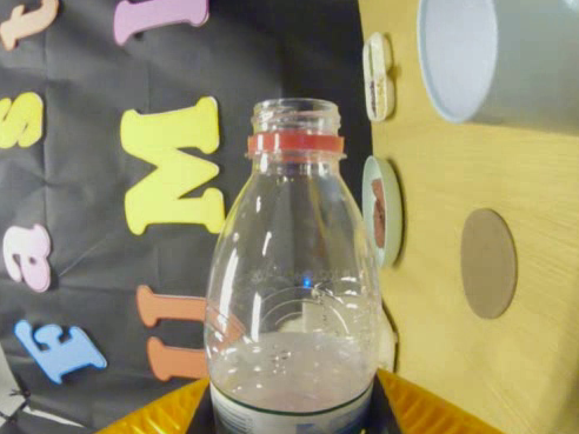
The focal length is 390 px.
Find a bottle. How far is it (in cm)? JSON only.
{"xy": [293, 282], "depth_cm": 9.9}
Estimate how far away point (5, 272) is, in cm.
116.0
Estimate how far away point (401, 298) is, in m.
0.538
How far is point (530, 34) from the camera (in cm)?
8.2
